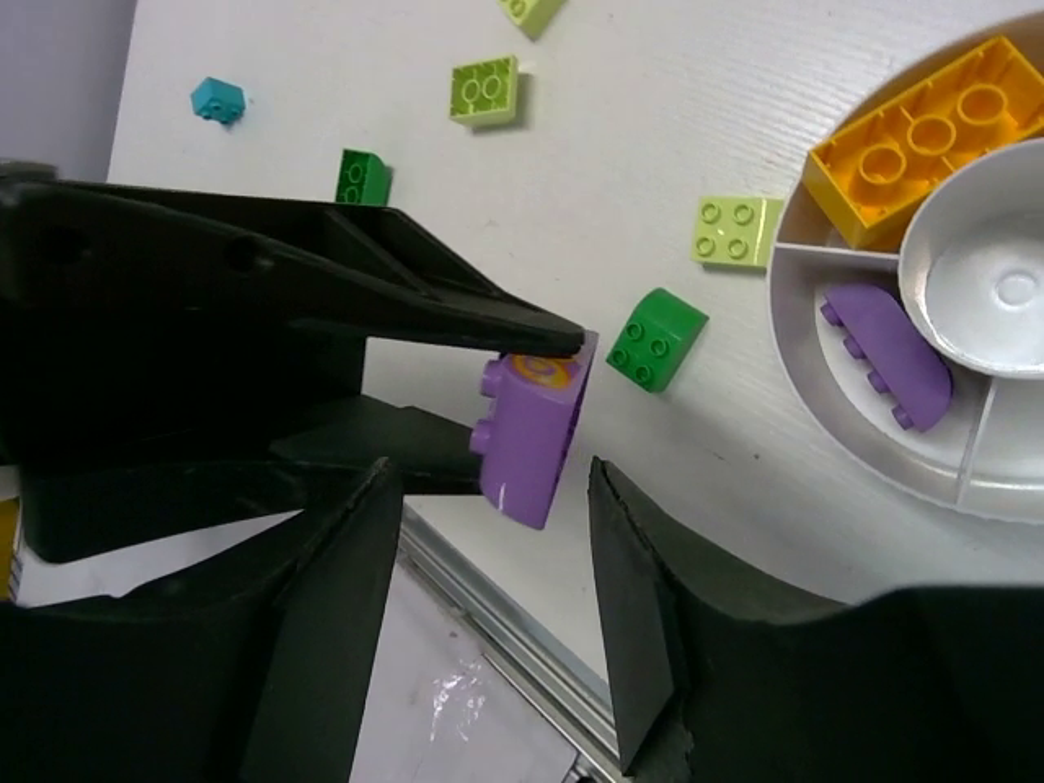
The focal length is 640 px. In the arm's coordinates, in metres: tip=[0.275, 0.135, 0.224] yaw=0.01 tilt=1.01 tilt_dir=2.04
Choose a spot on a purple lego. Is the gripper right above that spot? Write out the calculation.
Purple lego: at (524, 436)
Going straight down, the gripper lands at: (495, 472)
Offset right in the image ≈ 0.010 m
Offset up in the image ≈ 0.009 m
Image right, in the arm's axes = (cos(yaw), sin(yaw)) = (cos(0.01), sin(0.01)) = (1.000, 0.010)
Image up, in the arm's axes = (-sin(yaw), cos(yaw)) = (-0.010, 1.000)
Move = offset right · image right + offset up · image up = 0.010 · (1.000, 0.010) + 0.009 · (-0.010, 1.000) = (0.010, 0.009) m
Target = tip + move = (0.275, 0.135) + (0.010, 0.009) = (0.285, 0.144) m
Distance to move = √(0.010² + 0.009²) = 0.013 m
Lined up (within 0.02 m)? 0.013 < 0.02, so yes
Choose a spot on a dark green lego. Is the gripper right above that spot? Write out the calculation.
Dark green lego: at (664, 325)
Going straight down, the gripper lands at: (495, 472)
Offset right in the image ≈ -0.041 m (measured parallel to the ground, though from here the point appears right of the landing spot)
Offset up in the image ≈ 0.051 m
Image right, in the arm's axes = (cos(yaw), sin(yaw)) = (cos(0.01), sin(0.01)) = (1.000, 0.010)
Image up, in the arm's axes = (-sin(yaw), cos(yaw)) = (-0.010, 1.000)
Move = offset right · image right + offset up · image up = -0.041 · (1.000, 0.010) + 0.051 · (-0.010, 1.000) = (-0.042, 0.051) m
Target = tip + move = (0.275, 0.135) + (-0.042, 0.051) = (0.233, 0.186) m
Distance to move = √((-0.042)² + 0.051²) = 0.066 m
Lined up (within 0.02 m)? 0.066 ≥ 0.02, so no
